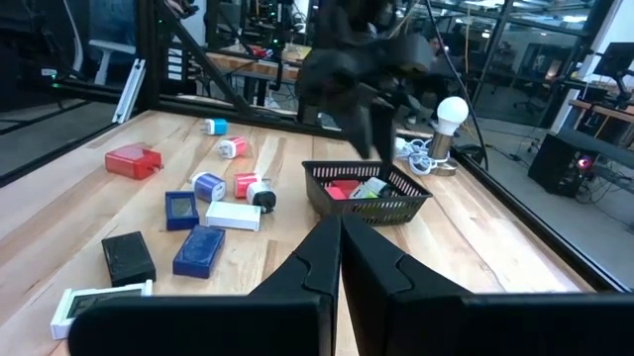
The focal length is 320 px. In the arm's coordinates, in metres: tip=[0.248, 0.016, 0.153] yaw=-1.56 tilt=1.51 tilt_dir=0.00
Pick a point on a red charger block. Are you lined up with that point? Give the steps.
Red charger block: at (133, 161)
Where the gripper would land if lowered vertically: below the picture
Error right in the picture ≈ -0.247 m
Error up in the picture ≈ 0.317 m
Picture right, in the arm's axes = (cos(yaw), sin(yaw)) = (cos(-1.56), sin(-1.56)) = (0.011, -1.000)
Picture up, in the arm's axes = (-sin(yaw), cos(yaw)) = (1.000, 0.011)
Move = error right × picture right + error up × picture up = -0.247 × (0.011, -1.000) + 0.317 × (1.000, 0.011) = (0.314, 0.250) m
Goal = tip + move = (0.248, 0.016) + (0.314, 0.250) = (0.562, 0.266) m
Distance to move = √(0.314² + 0.250²) = 0.401 m
Lined up (within 0.02 m)? 0.401 ≥ 0.02, so no
